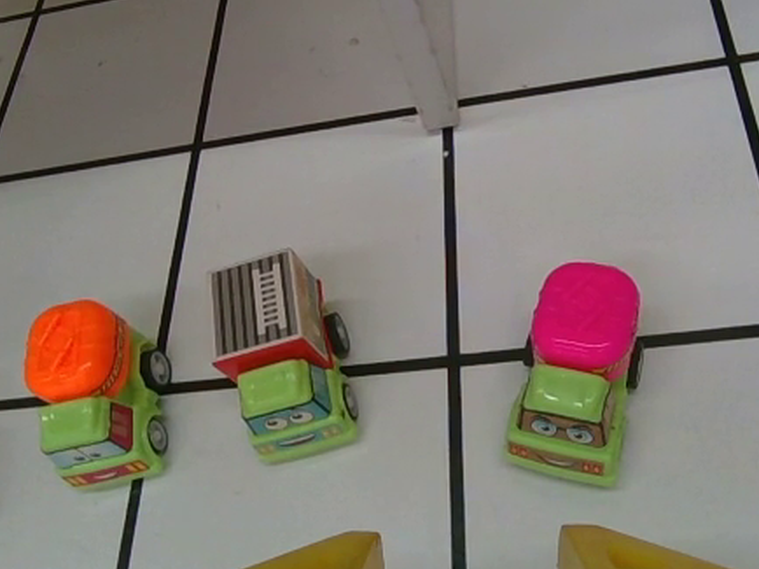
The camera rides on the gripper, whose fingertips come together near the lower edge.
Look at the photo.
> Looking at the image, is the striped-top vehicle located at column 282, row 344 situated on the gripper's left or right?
My answer: left.
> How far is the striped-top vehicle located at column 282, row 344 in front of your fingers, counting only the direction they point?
Still 89 millimetres.
